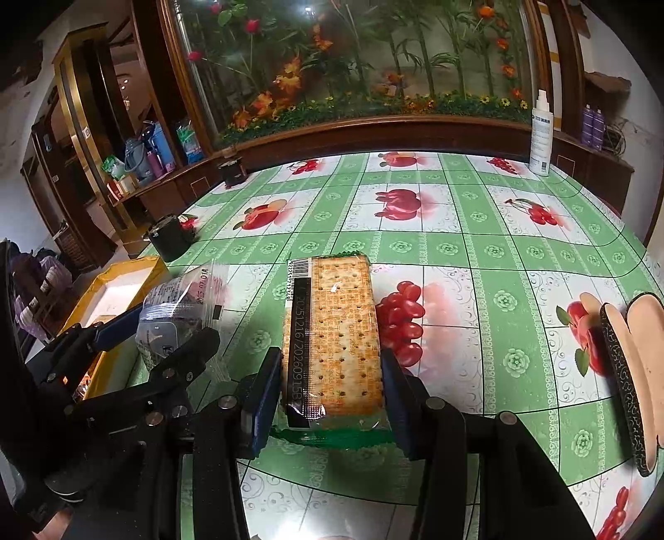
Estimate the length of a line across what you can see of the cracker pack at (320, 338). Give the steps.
Real size: about 4.5 cm
Edge pixels: (283, 341), (378, 335)
Size in pixels = sqrt((378 - 283)^2 + (341 - 335)^2) = 95 px
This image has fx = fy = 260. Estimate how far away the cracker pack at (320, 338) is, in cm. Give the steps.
Distance from the camera = focal length * real size / size in pixels = 260 * 4.5 / 95 = 12.3 cm
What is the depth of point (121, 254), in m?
2.530
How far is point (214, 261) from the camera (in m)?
0.313
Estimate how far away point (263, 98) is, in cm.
98.7
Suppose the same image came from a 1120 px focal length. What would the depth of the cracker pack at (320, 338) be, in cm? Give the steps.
Distance from the camera = focal length * real size / size in pixels = 1120 * 4.5 / 95 = 53.1 cm
